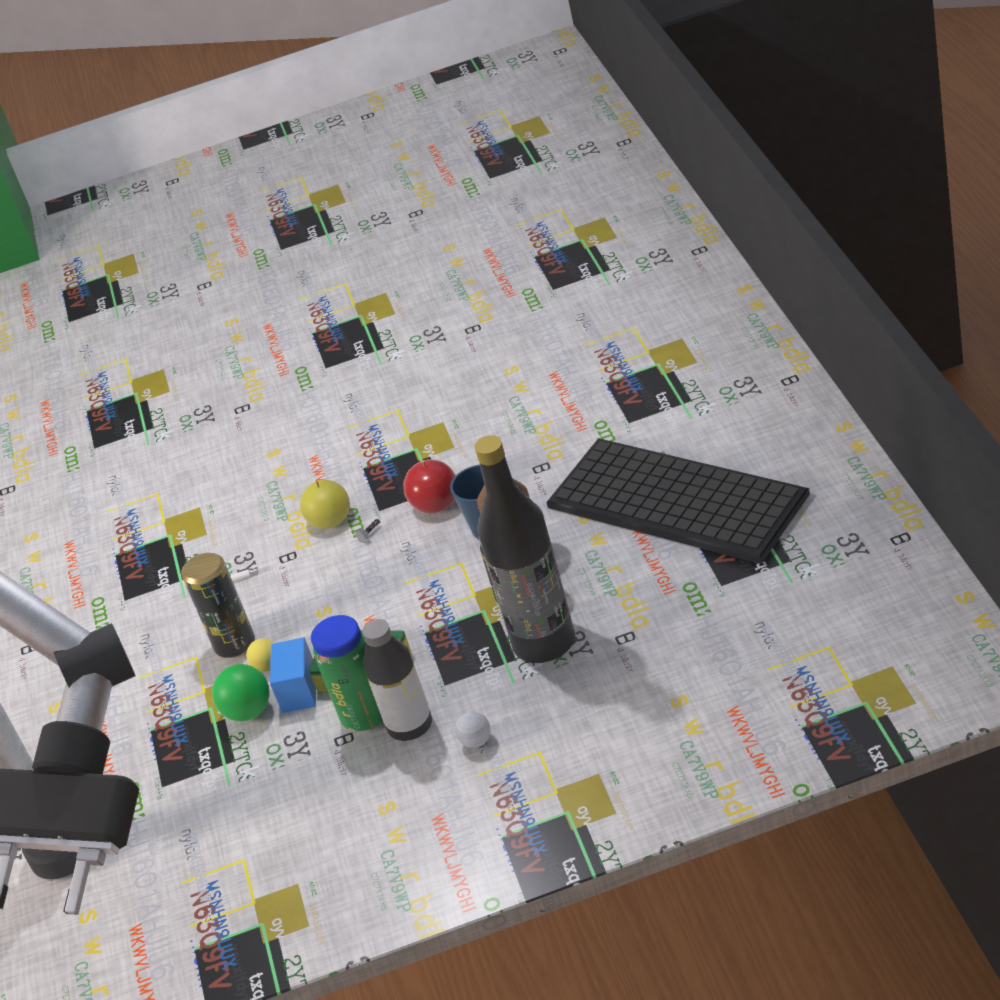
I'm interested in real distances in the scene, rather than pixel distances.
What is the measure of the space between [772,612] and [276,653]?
578 millimetres

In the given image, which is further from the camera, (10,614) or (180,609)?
(180,609)

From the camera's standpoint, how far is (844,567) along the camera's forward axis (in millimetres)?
2355

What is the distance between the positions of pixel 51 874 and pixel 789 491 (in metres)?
0.968

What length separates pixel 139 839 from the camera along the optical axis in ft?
7.451

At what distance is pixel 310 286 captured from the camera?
304.6cm

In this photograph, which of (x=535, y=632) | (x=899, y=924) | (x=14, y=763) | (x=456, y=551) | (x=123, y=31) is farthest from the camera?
(x=123, y=31)

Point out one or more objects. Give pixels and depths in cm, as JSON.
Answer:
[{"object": "jar", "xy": [345, 671], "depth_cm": 225.3}]

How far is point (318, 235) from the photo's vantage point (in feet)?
10.333

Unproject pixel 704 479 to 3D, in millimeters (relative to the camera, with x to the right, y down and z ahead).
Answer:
(252, -25, 2498)

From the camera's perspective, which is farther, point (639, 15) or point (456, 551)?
point (639, 15)

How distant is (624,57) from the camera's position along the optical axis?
3174 millimetres

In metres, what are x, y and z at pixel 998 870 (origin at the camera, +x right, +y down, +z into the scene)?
(0.652, 0.484, 2.652)

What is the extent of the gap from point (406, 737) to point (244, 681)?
203 mm

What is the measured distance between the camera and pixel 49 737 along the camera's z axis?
184.1 cm

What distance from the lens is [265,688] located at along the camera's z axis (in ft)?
7.719

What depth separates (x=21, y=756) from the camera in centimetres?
215.6

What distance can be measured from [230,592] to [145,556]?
27.9 cm
